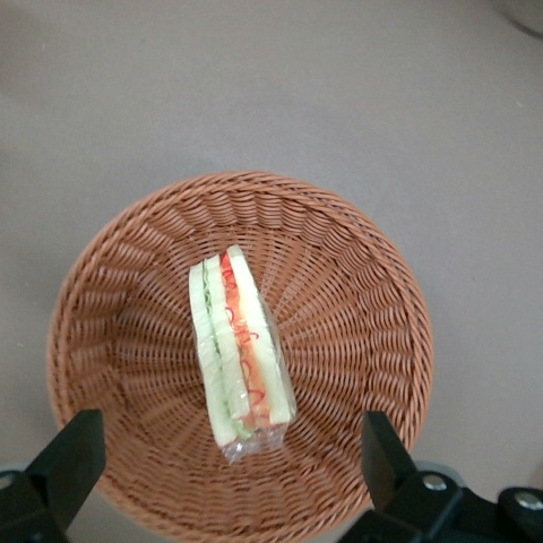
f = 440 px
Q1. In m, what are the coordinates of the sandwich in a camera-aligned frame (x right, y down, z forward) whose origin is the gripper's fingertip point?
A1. (-0.007, -0.008, 0.122)

